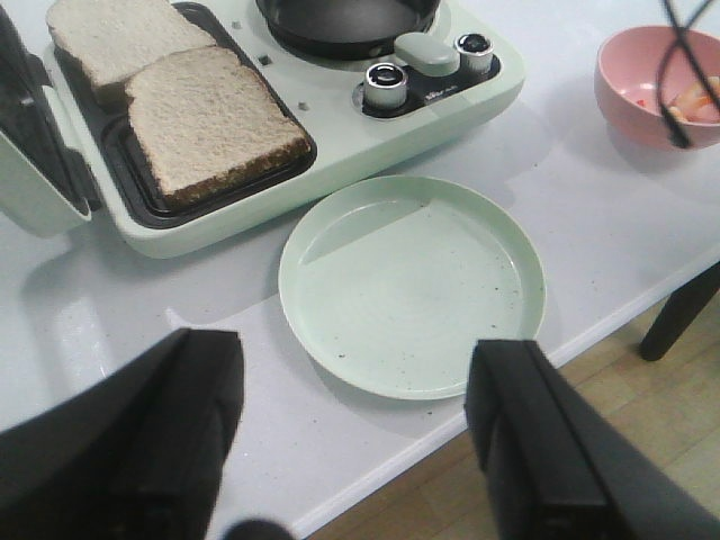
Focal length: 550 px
Q1. Which of the spot at x=462, y=388 and the spot at x=650, y=371 is at the front, depth-wise?
A1. spot at x=462, y=388

Q2. Estimate the camera's range to the spot at x=524, y=208. [cm] Number only.
A2. 45.1

Q3. Next, the distance between the spot at x=476, y=425 and the spot at x=462, y=388. [cm] Number only.
A3. 25.1

Q4. What is the depth value of the spot at x=476, y=425? [cm] Number only.
A4. 10.6

Q5. In three-dimensional space, how far apart are the spot at x=26, y=511 and the spot at x=524, y=208? [cm] Number only.
A5. 43.0

Q6. I'd like the distance from the camera to the spot at x=504, y=494. [cm] Number only.
A6. 8.8

